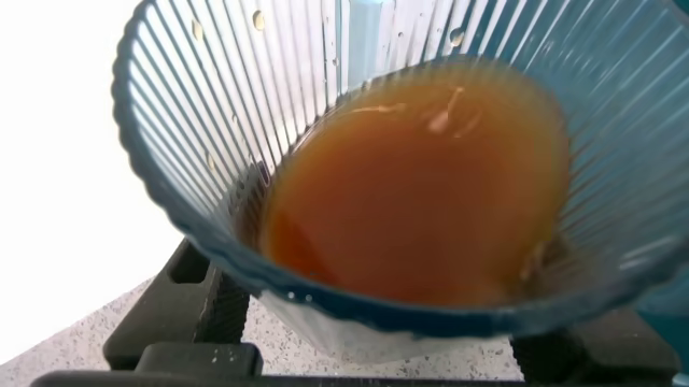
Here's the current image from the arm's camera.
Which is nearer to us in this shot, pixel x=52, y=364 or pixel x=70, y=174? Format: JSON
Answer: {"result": "pixel x=70, y=174"}
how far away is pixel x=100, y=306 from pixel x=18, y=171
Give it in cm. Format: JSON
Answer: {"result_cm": 22.4}
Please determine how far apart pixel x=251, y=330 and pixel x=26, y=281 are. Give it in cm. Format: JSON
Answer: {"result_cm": 21.8}
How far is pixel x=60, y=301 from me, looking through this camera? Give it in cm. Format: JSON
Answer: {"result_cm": 35.9}
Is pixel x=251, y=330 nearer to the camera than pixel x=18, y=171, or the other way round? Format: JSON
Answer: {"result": "pixel x=18, y=171"}
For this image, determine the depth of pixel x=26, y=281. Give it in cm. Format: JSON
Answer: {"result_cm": 31.7}
